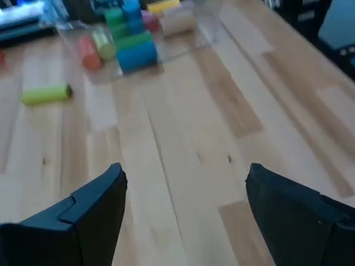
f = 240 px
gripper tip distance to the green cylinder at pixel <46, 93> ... 339mm
